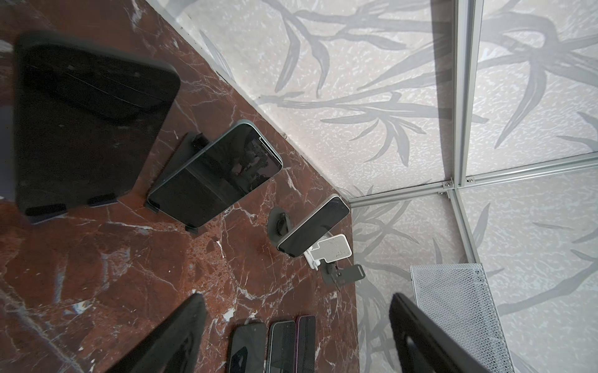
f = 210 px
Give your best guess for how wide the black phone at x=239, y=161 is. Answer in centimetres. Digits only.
7
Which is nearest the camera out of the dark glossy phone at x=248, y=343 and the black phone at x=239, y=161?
black phone
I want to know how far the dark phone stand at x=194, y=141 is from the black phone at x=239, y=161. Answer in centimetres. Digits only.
12
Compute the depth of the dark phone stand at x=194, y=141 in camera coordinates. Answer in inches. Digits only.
12
